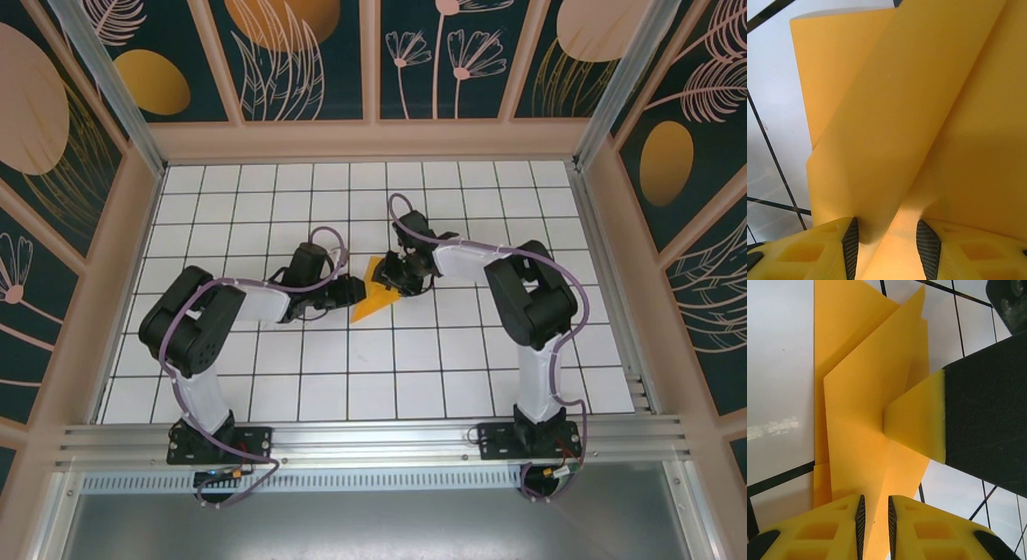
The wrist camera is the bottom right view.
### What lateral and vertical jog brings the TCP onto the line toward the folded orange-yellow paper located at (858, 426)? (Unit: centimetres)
0.9 centimeters left, 2.0 centimeters up

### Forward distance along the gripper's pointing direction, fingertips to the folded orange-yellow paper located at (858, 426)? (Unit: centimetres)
3.1 centimeters

